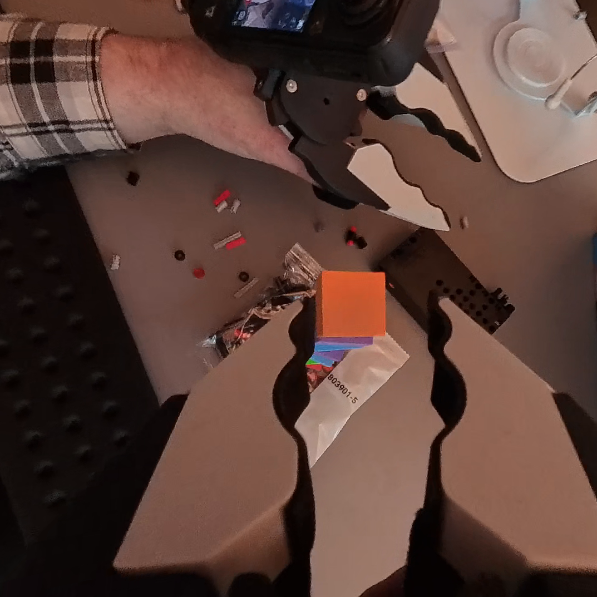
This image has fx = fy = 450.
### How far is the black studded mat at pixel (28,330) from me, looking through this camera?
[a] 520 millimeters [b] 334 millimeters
b

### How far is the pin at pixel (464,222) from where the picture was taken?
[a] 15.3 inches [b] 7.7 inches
a

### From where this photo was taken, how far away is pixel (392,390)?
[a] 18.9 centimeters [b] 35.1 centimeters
b

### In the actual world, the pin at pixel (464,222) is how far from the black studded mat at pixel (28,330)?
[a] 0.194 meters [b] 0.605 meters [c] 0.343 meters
c

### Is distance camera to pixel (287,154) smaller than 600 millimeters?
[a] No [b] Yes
b

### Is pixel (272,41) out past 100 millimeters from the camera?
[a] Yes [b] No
a

